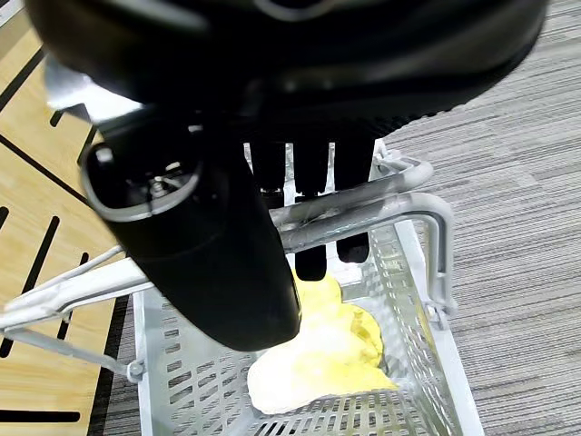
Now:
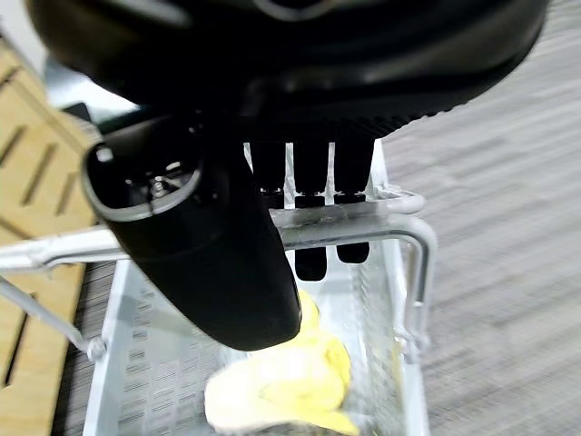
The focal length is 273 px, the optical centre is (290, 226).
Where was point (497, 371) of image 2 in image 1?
[561, 393]
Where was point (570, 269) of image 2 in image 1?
out of view
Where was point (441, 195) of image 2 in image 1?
[516, 188]
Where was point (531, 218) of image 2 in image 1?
out of view
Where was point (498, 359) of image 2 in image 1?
[565, 381]
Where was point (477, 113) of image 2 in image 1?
[566, 94]
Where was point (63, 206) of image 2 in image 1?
hidden
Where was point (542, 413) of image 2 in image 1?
out of view
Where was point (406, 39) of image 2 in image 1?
on the gripper
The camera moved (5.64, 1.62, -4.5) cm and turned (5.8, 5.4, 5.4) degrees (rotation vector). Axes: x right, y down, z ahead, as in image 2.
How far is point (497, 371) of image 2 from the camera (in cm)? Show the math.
Match in image 1: (561, 393)
Lens distortion: too large to triangulate
Depth: about 51.3 cm
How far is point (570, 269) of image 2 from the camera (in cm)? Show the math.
Match in image 1: out of view, so can't triangulate
Depth: about 59.1 cm
